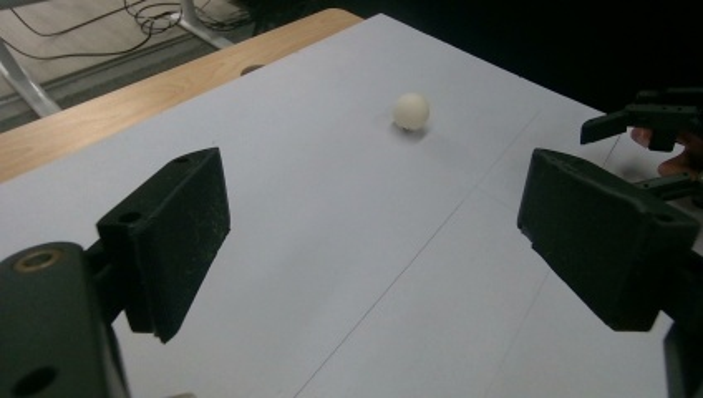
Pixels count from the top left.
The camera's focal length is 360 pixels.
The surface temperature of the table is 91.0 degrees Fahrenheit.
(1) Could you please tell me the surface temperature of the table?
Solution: 91.0 degrees Fahrenheit
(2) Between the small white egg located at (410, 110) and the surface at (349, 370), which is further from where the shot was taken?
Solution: The small white egg located at (410, 110).
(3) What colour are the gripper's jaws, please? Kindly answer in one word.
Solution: Black
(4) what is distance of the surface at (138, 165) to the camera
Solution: 32.7 centimeters.
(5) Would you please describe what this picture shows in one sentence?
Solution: A gripper's two open jaws frame a small, round, pale object resting on a white sheet that covers a table, with cables on the floor behind and part of a hand near another dark device at the right.
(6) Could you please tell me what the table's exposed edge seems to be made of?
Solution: It seems to be made of wood or a wood-look laminate.
